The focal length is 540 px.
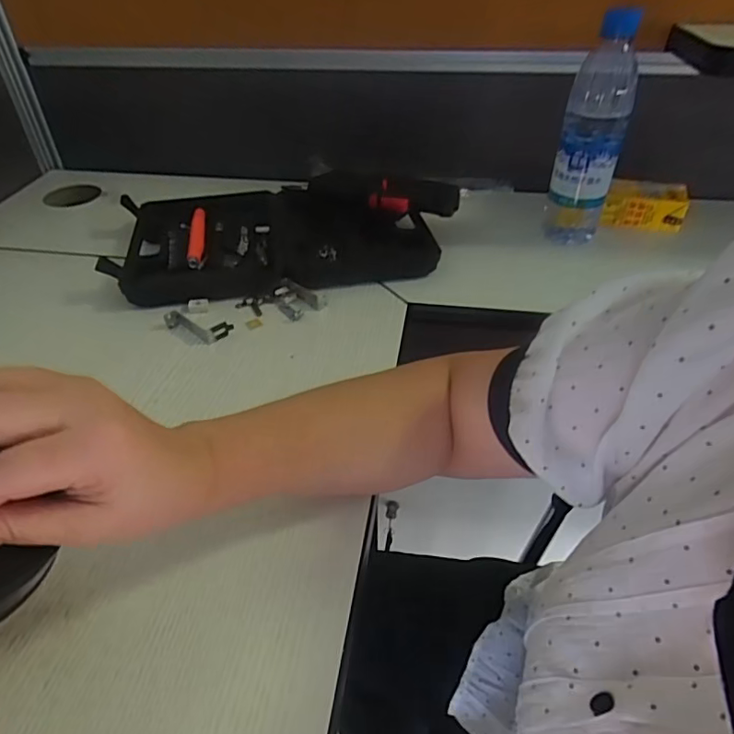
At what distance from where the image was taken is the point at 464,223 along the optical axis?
2.241 ft

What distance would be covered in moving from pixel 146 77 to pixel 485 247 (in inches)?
20.05

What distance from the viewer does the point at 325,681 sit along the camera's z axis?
286 mm

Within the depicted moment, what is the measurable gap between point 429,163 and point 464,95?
89 mm

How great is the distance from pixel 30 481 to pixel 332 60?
64.3 cm

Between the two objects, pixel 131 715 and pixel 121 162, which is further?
pixel 121 162

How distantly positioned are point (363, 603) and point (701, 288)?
0.402 m

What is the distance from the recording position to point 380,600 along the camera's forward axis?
1.685ft

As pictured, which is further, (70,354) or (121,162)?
(121,162)

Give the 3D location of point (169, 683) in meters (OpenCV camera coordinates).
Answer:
(-0.108, 0.173, 0.282)

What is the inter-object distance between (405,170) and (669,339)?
57.5 cm

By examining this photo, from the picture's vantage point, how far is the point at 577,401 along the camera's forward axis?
306 mm

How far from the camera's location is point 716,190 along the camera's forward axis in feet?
2.340

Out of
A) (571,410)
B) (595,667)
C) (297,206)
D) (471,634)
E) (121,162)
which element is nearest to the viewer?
(595,667)

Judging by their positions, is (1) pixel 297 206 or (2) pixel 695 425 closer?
(2) pixel 695 425

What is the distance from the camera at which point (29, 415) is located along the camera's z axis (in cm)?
21.1

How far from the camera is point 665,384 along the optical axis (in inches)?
9.85

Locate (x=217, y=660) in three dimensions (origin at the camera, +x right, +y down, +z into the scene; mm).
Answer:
(-84, 165, 291)

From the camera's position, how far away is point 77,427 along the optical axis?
21.1 centimetres

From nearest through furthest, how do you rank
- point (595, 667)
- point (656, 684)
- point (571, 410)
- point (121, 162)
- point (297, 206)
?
point (656, 684)
point (595, 667)
point (571, 410)
point (297, 206)
point (121, 162)

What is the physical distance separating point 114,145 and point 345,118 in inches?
14.17

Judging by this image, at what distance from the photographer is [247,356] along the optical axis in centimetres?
49.9

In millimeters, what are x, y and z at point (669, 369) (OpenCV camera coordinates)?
(136, 2, 247)
